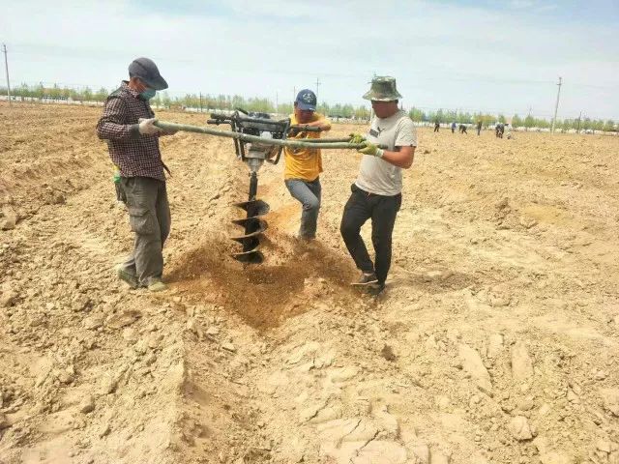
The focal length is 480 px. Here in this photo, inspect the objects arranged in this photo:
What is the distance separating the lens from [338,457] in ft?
7.85

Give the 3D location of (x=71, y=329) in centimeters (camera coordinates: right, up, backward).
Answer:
(-171, -70, -342)

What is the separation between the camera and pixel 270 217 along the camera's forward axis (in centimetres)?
738

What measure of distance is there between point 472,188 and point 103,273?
6.76 metres

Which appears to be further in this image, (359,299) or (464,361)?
(359,299)

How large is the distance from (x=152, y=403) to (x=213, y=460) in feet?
1.75

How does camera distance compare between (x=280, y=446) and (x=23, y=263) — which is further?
(x=23, y=263)

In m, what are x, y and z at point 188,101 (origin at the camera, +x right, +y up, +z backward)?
(-17.09, 18.31, -67.06)

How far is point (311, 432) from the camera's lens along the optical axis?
2584 millimetres

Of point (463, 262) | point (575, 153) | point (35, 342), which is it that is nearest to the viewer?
point (35, 342)

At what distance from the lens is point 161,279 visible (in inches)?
163

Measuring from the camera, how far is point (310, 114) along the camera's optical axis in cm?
462

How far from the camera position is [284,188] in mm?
8922

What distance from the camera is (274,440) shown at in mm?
2543

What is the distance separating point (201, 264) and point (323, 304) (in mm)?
1272

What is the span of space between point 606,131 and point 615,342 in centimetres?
6845

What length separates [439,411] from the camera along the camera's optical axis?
2881 millimetres

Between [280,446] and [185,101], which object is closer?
[280,446]

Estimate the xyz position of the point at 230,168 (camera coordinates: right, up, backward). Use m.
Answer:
(-1.76, 1.42, -10.65)

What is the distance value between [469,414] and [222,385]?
1.51m

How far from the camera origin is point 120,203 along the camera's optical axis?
696 centimetres

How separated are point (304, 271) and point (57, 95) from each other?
224ft

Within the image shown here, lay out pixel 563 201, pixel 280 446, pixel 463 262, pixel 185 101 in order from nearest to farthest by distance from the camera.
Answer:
pixel 280 446
pixel 463 262
pixel 563 201
pixel 185 101
